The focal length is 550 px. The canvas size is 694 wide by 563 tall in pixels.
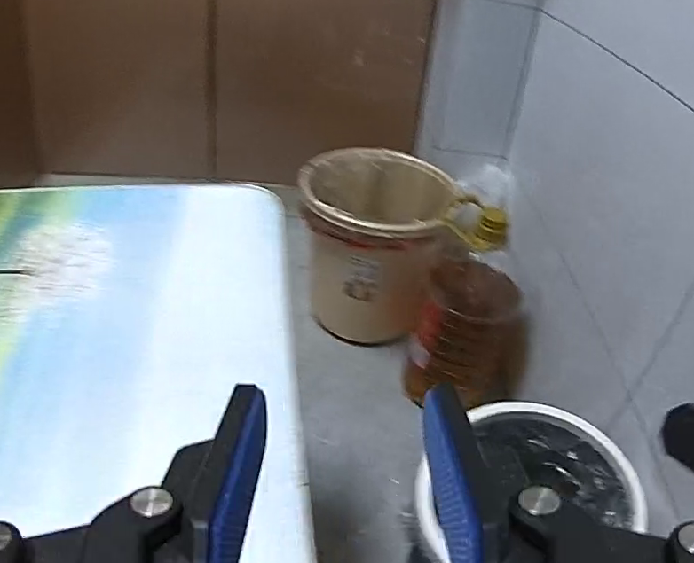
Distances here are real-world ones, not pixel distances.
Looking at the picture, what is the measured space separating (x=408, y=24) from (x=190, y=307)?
34.03 inches

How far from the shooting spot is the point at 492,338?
2.552 feet

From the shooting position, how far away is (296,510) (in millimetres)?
257

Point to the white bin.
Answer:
(530, 411)

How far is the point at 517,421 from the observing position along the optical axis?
0.571 meters

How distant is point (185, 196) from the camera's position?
47.0cm

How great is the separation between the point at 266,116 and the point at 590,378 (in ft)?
2.744

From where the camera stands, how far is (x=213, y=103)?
1.100m

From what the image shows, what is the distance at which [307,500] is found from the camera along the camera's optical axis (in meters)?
0.263

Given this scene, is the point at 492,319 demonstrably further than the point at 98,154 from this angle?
No

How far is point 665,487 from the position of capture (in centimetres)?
44.9

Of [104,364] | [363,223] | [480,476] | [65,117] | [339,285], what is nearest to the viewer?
[480,476]

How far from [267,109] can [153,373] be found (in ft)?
2.976

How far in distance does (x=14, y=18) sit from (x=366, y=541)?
119.5cm

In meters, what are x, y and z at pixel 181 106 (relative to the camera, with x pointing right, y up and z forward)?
(-0.360, 0.376, 1.099)

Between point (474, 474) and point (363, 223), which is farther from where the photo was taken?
point (363, 223)

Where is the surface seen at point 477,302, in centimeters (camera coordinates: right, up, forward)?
(18.9, -3.2, 77.8)

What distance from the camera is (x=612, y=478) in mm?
516

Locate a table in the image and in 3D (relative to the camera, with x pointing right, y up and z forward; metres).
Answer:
[15, 332], at (-0.227, -0.038, 0.323)
